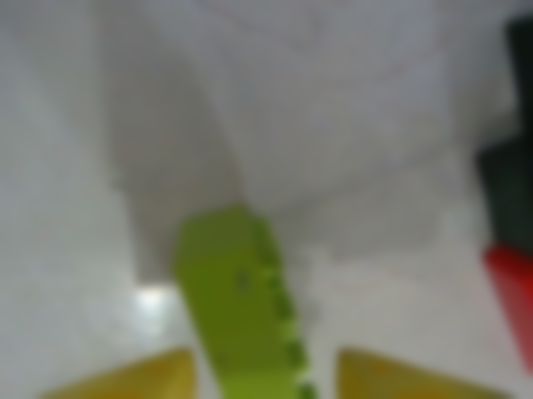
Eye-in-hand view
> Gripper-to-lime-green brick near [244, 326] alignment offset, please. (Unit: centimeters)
Left 0.5 cm; up 1.3 cm
